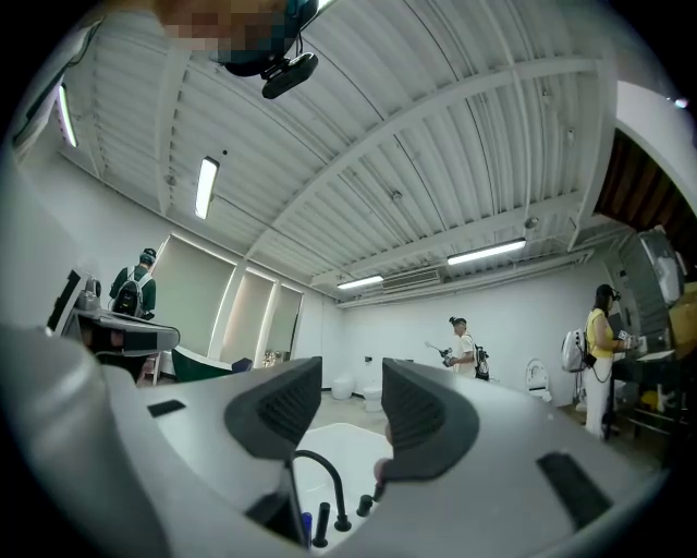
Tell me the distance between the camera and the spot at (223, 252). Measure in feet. 10.0 ft.
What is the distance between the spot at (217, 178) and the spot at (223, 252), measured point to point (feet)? 6.2 ft.
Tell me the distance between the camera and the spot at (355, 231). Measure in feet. 8.4 ft.
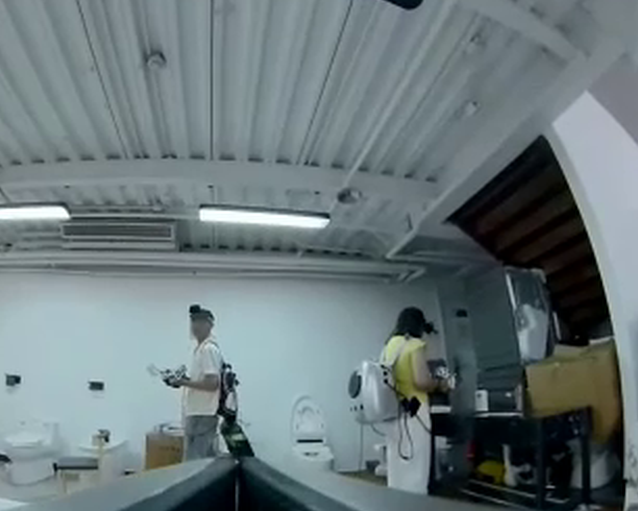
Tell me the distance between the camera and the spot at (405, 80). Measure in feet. 6.1 ft.
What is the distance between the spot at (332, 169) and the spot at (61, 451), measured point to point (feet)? 14.2 ft.
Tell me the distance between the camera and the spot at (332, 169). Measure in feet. 9.5 ft.
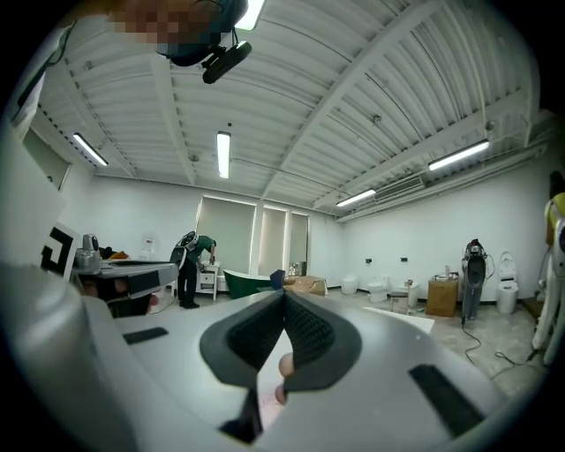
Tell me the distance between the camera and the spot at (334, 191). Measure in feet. 11.5 ft.
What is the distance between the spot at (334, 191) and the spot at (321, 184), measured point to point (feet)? 2.3 ft.
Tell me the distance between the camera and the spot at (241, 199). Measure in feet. 12.6 ft.
